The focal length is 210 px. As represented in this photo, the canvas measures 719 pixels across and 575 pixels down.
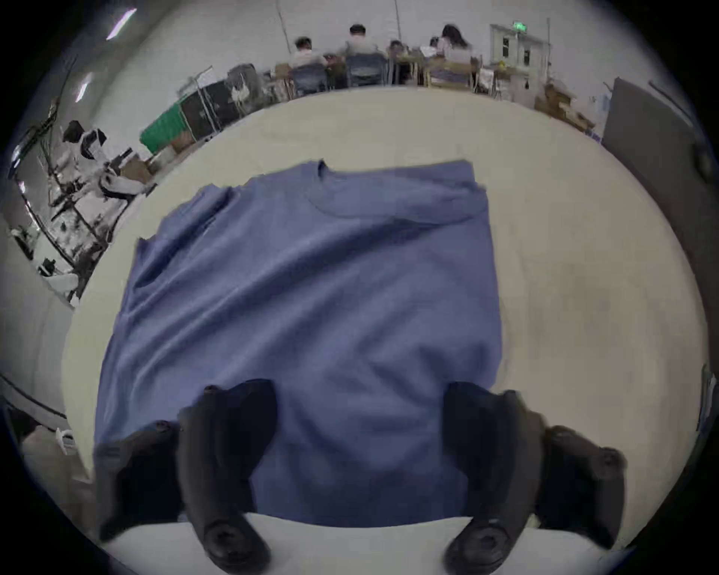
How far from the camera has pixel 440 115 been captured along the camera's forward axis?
38.1cm

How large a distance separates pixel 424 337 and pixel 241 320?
0.149 meters

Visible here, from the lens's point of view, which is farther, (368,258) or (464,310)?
(368,258)

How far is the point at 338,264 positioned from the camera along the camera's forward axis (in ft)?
0.585

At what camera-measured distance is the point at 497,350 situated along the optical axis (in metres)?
0.106

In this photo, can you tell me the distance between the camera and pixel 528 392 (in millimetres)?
90

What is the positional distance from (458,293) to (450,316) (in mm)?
20

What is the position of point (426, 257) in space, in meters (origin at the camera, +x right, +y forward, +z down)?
(0.056, 0.171, -0.026)

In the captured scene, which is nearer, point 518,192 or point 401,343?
point 401,343

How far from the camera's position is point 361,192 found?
18.0 cm

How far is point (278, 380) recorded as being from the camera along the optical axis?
0.467 ft

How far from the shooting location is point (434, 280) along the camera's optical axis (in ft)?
0.504

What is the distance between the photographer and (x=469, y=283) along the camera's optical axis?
0.150 metres

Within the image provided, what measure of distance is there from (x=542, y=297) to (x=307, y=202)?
21.4cm

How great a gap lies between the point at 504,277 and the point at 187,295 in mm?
277

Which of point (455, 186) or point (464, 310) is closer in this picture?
point (464, 310)

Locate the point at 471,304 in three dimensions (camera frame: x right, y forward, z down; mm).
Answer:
(84, 147, 12)

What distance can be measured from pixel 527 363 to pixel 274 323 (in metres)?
0.179

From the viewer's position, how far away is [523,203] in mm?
171

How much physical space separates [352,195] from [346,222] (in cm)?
2.5

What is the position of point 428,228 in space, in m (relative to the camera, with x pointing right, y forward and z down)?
(0.064, 0.187, -0.057)
